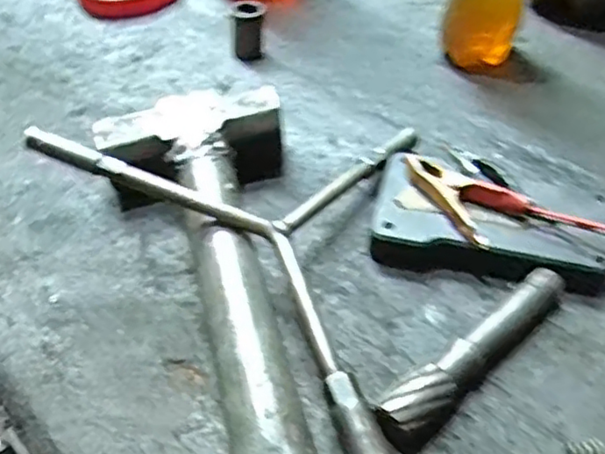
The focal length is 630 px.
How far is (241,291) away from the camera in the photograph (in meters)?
0.294

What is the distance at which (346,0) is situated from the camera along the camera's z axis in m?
0.549

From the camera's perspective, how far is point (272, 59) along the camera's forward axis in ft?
1.598

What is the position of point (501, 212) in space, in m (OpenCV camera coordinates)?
(0.103, -0.007, 0.346)

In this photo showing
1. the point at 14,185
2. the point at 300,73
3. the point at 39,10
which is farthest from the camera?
the point at 39,10

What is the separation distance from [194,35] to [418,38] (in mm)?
173

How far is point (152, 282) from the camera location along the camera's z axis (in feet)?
1.138

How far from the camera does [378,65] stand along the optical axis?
1.577ft

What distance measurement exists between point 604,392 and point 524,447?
4.8 centimetres

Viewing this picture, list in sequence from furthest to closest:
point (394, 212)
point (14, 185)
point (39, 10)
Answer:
point (39, 10) > point (14, 185) > point (394, 212)

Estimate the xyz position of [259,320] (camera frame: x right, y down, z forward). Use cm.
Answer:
(-2.0, 4.2, 28.6)

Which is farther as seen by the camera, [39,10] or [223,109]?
[39,10]

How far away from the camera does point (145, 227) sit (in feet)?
1.238

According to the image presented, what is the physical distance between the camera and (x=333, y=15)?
0.533 m

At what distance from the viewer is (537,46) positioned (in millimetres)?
488

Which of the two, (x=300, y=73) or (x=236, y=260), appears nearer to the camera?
(x=236, y=260)

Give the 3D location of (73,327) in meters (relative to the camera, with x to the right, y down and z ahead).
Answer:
(-0.121, 0.053, 0.323)

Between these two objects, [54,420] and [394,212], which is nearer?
[54,420]

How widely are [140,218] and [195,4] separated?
246 mm

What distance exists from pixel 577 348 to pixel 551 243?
0.054m

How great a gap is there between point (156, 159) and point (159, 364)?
0.123 metres

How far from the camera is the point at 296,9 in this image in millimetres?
541
